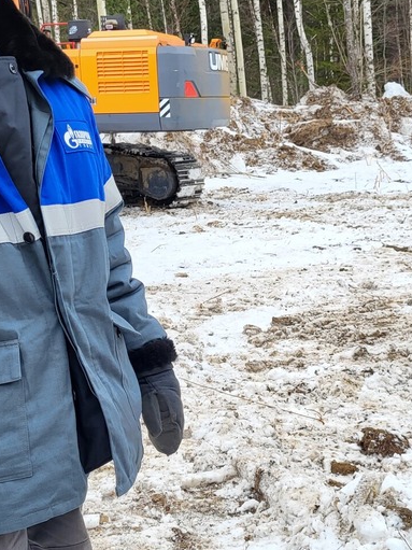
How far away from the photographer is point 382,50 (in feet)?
104

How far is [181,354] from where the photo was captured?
4722 millimetres

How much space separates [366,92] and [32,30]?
56.7 feet

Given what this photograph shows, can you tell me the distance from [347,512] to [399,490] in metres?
0.23

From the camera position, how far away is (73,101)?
5.90 feet

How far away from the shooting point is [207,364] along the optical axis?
15.1 feet

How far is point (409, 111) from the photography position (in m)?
15.5

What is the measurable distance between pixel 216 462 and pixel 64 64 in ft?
7.28

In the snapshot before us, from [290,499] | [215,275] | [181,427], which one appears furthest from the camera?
[215,275]

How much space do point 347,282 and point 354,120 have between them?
9.32 meters

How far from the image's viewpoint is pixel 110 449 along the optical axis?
5.40 ft

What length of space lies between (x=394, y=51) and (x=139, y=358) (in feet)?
110

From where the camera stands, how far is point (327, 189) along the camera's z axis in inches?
449

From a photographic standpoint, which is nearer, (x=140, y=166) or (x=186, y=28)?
(x=140, y=166)

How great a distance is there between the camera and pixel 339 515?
9.32 feet

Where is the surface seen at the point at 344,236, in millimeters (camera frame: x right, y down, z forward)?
(1463, -403, 7867)

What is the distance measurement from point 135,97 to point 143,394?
801cm

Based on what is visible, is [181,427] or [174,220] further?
[174,220]

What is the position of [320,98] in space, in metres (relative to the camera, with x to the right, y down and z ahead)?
(2.49, -3.82, 16.42)

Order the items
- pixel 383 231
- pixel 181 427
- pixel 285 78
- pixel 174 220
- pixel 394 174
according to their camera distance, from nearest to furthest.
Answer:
pixel 181 427 < pixel 383 231 < pixel 174 220 < pixel 394 174 < pixel 285 78

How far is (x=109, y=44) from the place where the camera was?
966 centimetres

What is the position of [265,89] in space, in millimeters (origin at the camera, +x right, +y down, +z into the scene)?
(1586, -4856, 20052)

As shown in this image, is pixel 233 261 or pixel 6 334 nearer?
pixel 6 334
